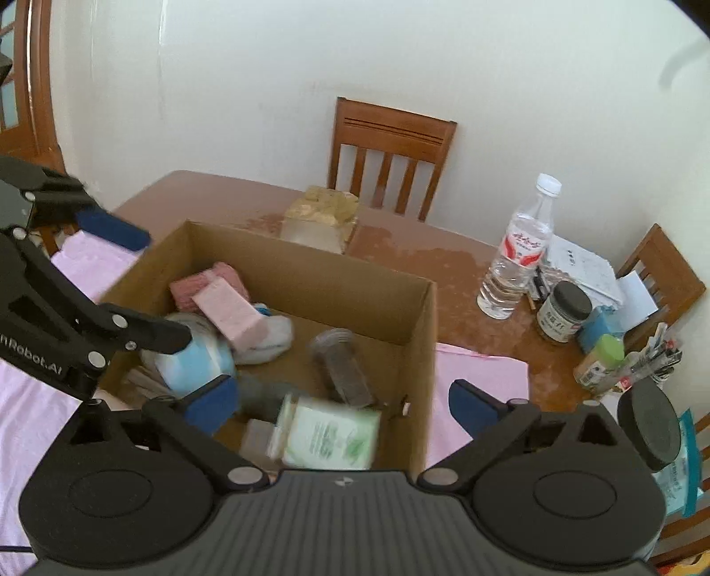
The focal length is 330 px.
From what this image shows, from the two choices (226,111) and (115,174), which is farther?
(115,174)

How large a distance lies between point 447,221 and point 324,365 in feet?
3.223

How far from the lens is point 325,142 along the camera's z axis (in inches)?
41.83

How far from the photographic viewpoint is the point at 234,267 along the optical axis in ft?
1.215

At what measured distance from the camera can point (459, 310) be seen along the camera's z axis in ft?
1.514

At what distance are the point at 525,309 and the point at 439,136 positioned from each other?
0.693m

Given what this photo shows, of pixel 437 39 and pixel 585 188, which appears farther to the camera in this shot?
pixel 585 188

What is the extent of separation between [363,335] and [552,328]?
291 millimetres

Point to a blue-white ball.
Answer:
[195, 363]

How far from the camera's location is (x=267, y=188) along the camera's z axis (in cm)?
64.5

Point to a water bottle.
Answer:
(515, 262)

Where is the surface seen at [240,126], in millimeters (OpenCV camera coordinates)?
(-393, -671, 1080)

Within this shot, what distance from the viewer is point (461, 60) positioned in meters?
0.768

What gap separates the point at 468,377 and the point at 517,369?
0.268ft

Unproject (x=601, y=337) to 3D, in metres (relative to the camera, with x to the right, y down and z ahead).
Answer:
(0.359, 0.047, 0.358)

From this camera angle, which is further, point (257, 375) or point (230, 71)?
point (230, 71)

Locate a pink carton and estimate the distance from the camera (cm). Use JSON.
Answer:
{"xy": [226, 310], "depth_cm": 30.4}

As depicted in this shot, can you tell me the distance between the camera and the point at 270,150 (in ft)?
3.692

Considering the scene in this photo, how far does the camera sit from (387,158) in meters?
1.006

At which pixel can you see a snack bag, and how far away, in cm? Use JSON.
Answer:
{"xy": [322, 219], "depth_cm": 46.8}

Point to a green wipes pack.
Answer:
(333,434)

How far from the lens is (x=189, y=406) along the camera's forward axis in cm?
9.2

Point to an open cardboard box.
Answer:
(422, 319)
